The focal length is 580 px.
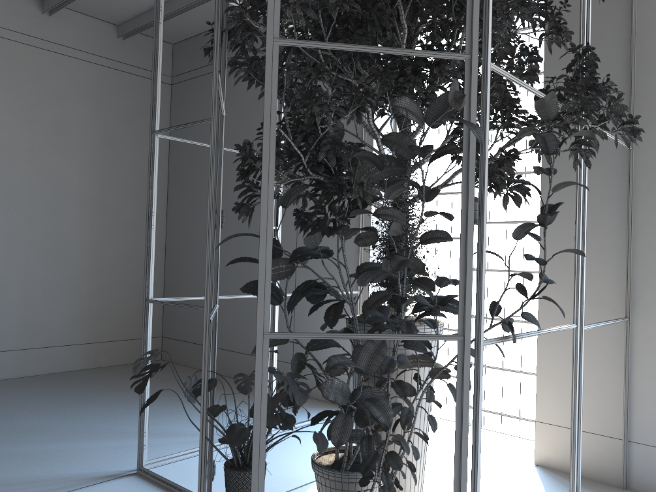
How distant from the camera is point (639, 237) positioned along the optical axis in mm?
3813

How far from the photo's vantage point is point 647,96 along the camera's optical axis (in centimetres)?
381

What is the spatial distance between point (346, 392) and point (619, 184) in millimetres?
2698

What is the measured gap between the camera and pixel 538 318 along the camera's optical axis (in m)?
4.24

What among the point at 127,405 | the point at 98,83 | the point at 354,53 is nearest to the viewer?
the point at 354,53

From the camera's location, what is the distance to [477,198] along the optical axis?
2275 millimetres

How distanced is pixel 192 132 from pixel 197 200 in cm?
92

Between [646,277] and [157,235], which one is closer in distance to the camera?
[646,277]

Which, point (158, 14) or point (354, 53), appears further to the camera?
point (158, 14)

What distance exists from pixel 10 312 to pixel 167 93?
11.3ft

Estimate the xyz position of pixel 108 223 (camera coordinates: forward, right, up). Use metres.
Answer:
(7.29, -2.76, 0.28)

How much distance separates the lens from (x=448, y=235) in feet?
7.53

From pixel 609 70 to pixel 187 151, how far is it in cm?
528

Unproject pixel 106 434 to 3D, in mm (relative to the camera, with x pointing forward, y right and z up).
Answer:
(4578, -1752, -1496)

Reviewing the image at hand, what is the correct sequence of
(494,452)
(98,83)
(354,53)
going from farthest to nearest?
(98,83) → (494,452) → (354,53)

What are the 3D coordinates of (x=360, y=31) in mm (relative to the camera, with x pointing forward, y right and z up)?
(2866, 162, 1062)

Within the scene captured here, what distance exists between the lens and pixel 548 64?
4.26 metres

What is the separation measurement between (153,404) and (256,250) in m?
2.03

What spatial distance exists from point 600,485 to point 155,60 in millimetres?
4094

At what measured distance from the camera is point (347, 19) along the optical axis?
2917 millimetres

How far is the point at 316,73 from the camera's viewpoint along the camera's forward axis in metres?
2.76

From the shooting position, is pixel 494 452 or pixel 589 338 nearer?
pixel 589 338

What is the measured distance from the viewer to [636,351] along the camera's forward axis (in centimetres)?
380
